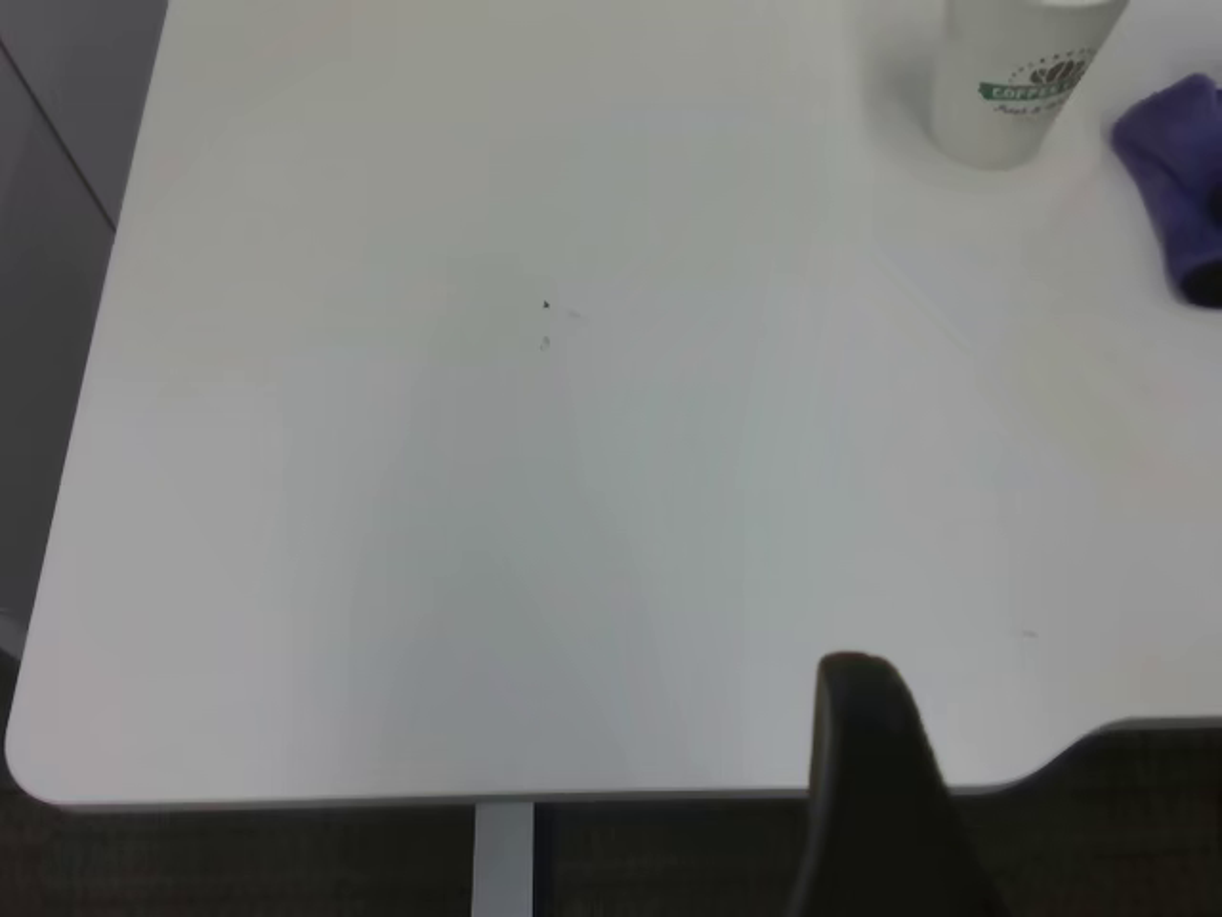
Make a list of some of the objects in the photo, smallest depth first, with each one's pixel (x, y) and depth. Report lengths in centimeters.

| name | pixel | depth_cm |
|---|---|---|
| white paper coffee cup | [1005, 69] | 52.8 |
| purple cloth | [1169, 142] | 58.3 |

